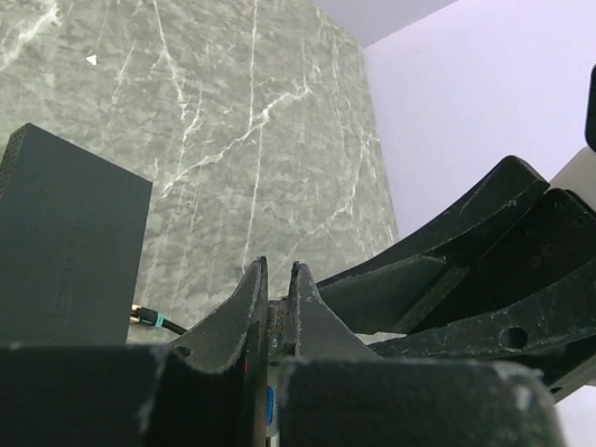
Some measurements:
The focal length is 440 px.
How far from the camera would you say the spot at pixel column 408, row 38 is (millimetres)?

880 millimetres.

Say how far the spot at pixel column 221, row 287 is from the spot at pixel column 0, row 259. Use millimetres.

202 millimetres.

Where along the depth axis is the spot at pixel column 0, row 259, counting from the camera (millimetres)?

252 millimetres.

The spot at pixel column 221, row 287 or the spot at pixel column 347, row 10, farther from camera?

The spot at pixel column 347, row 10.

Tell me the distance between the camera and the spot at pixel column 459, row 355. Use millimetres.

146 millimetres.

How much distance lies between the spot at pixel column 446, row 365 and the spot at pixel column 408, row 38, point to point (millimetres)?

955 millimetres.

